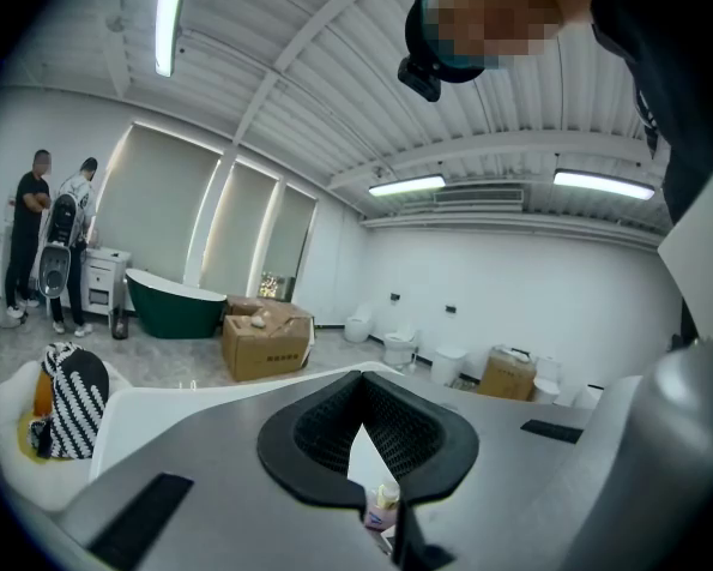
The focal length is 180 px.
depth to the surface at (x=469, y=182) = 1.9 meters
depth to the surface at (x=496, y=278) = 2.4 meters
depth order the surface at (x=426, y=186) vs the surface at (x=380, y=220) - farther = the surface at (x=380, y=220)
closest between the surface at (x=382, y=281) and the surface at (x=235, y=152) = the surface at (x=235, y=152)
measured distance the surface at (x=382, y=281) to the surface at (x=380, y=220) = 1.3 meters
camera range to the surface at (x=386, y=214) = 4.0 meters
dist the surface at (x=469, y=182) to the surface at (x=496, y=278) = 1.5 meters
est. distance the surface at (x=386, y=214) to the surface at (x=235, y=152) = 3.2 meters
